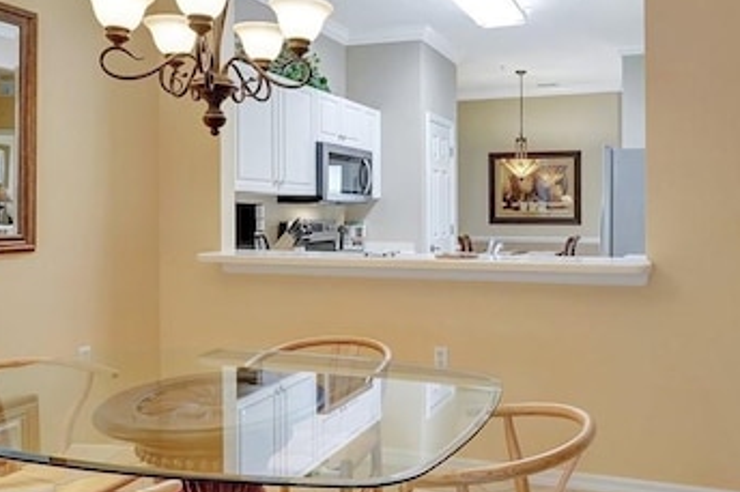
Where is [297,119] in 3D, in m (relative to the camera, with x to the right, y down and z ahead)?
(-0.45, -0.83, 4.66)

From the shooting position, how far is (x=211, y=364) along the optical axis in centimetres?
251

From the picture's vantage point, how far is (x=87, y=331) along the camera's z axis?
3.46 m

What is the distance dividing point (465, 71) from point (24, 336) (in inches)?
217

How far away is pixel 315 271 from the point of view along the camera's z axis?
350 centimetres

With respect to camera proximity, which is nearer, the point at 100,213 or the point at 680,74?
the point at 680,74

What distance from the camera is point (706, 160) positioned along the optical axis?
269cm

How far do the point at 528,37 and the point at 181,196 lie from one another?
3449 mm

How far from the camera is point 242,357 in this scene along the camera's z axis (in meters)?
2.64

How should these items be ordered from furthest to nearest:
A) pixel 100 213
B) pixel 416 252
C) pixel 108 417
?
1. pixel 416 252
2. pixel 100 213
3. pixel 108 417

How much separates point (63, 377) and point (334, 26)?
12.9 feet

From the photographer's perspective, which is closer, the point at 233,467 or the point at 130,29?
the point at 233,467

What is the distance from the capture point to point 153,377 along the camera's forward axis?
7.71ft

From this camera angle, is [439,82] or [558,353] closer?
[558,353]

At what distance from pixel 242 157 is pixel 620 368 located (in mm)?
2437

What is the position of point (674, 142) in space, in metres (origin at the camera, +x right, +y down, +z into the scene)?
(1.25, -0.42, 2.74)

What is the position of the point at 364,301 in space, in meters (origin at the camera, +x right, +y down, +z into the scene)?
(-0.02, 0.27, 3.41)

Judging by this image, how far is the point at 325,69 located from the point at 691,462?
4.00 m

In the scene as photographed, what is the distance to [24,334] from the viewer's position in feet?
10.4

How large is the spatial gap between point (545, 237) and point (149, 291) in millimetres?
5880

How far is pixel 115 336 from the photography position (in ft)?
11.9

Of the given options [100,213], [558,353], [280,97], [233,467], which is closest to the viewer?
[233,467]

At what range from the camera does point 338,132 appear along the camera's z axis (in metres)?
5.11
